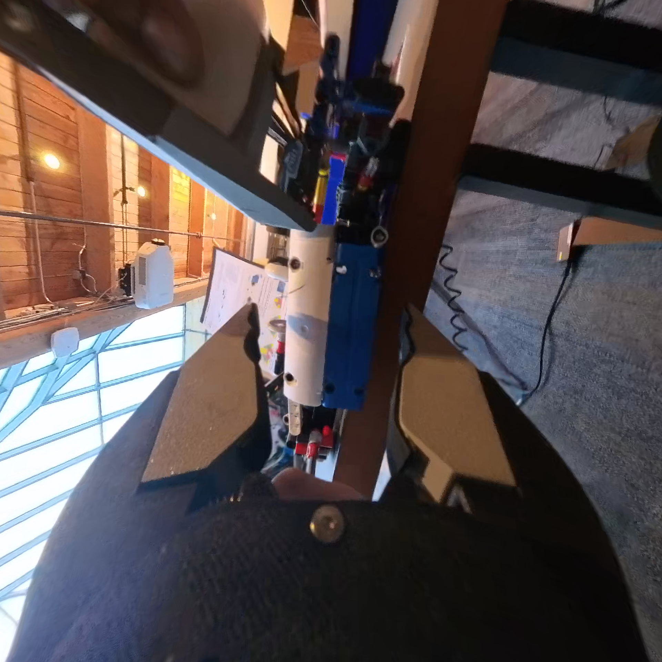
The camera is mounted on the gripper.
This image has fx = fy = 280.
- the instruction booklet near (240, 283) depth estimate: 34 in.
- farther from viewpoint point (531, 452) vs point (493, 288): Point (493, 288).
- point (28, 188) z-depth: 99 in.
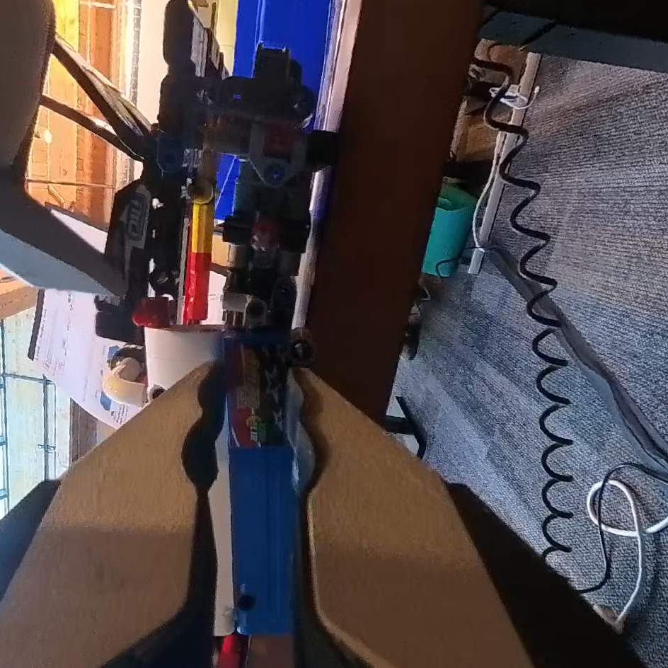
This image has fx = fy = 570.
- point (248, 528) depth estimate: 6 in.
- farther from viewpoint the blue panel near (263, 540) vs point (594, 29): Point (594, 29).
- point (635, 503) z-depth: 42 in.
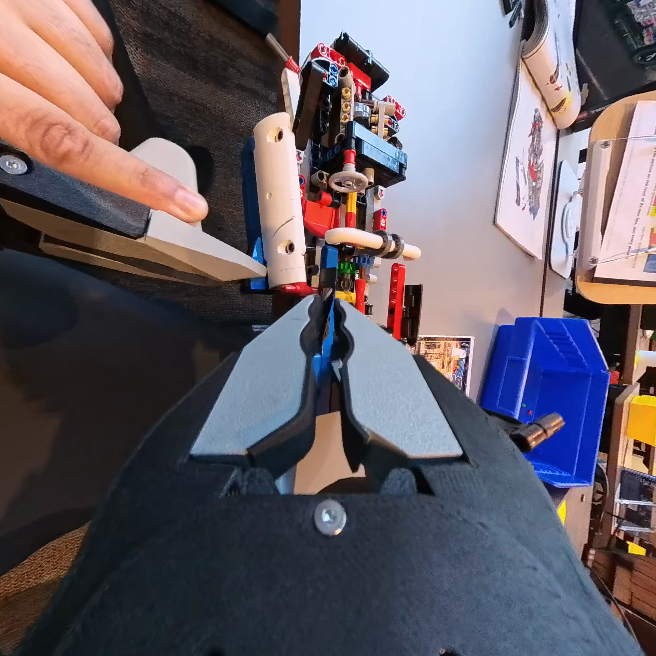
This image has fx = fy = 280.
- the half-built multicolour lego vehicle near (340, 199) depth estimate: 7 in.
- farther from viewpoint point (156, 406) vs point (627, 338): Point (627, 338).
- point (286, 24) z-depth: 8 in.
